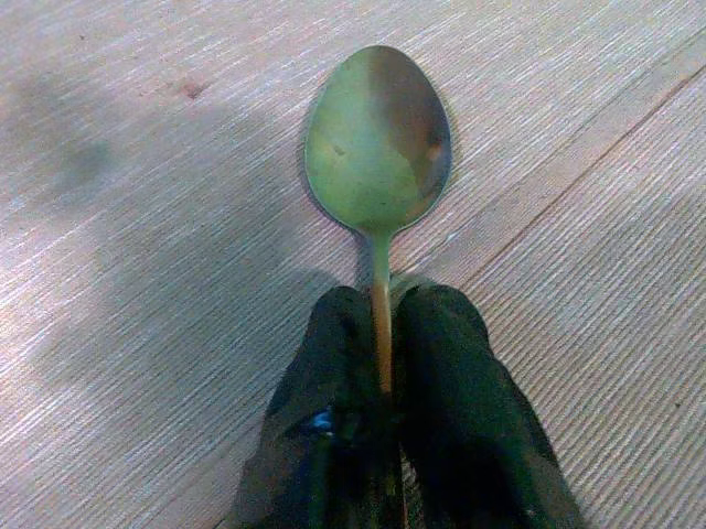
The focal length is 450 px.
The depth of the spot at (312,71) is 140 mm.
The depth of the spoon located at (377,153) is 115 mm.
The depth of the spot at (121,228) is 117 mm.
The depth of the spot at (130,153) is 128 mm.
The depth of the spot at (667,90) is 132 mm.
